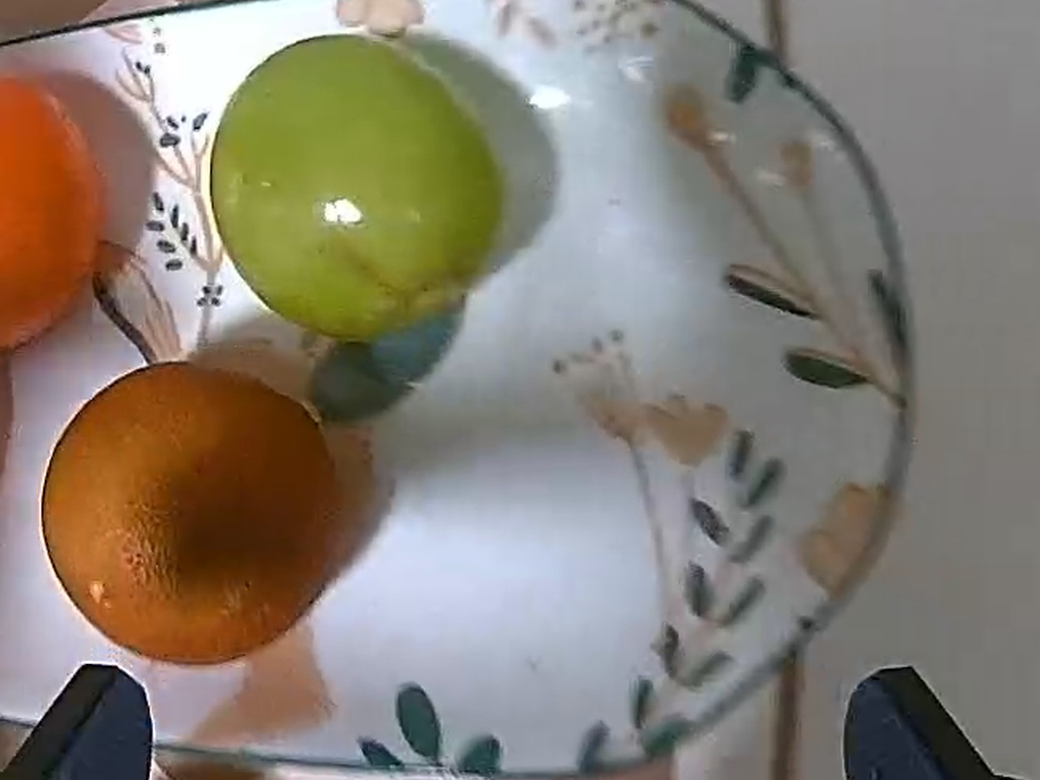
Tell me how wide the green fruit at pixel (354, 188) is. Round it. Tell me briefly.
About 5 cm across.
I need the actual distance from the floral plate at pixel (628, 475) to the green fruit at pixel (354, 188), not the on-screen one. Round it. Tell me briefly.
~8 cm
Tell which is farther away: the floral plate at pixel (628, 475) or the green fruit at pixel (354, 188). Tell me briefly.
Farther: the floral plate
